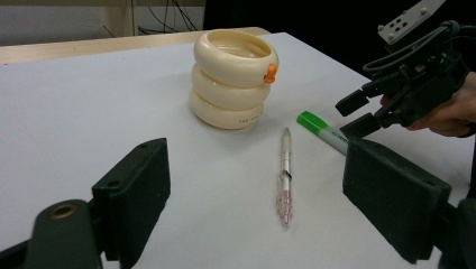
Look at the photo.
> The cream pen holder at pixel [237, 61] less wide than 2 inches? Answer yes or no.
no
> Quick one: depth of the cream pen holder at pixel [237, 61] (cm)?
25.2
